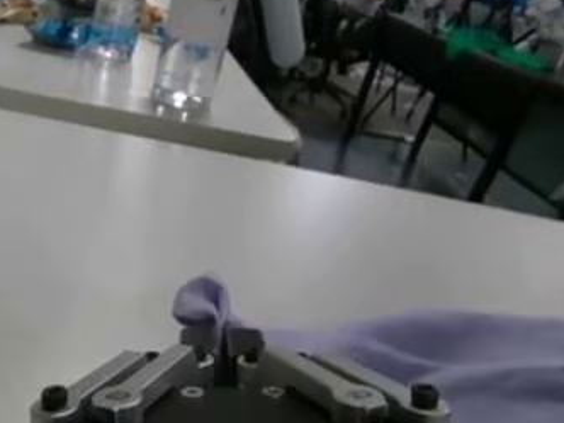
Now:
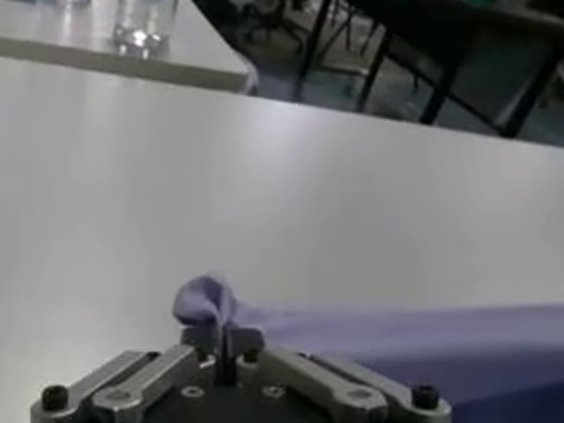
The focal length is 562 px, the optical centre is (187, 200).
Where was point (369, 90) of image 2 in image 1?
[415, 158]
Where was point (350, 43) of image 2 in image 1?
[396, 109]
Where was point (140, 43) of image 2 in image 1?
[179, 104]
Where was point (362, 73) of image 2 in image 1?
[408, 140]
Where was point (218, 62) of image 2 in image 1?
[261, 127]
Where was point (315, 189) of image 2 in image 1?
[373, 284]
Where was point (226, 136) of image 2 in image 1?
[270, 214]
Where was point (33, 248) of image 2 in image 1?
[25, 354]
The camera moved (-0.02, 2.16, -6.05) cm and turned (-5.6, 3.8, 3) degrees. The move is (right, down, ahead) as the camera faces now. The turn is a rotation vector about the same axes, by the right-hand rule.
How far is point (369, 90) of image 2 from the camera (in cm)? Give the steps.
Same point in image 1: (415, 158)
Lens distortion: small
Without the rotation = (415, 158) rotated by (5.6, -3.8, -3) degrees = (371, 93)
Parallax in y = 93 - 90 = 3 px, too small to triangulate
Depth ≈ 342.6 cm
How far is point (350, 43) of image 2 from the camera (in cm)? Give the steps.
Same point in image 1: (396, 109)
Lens distortion: small
Without the rotation = (396, 109) rotated by (5.6, -3.8, -3) degrees = (352, 44)
Parallax in x = 352 - 350 = 2 px, too small to triangulate
Depth ≈ 419.5 cm
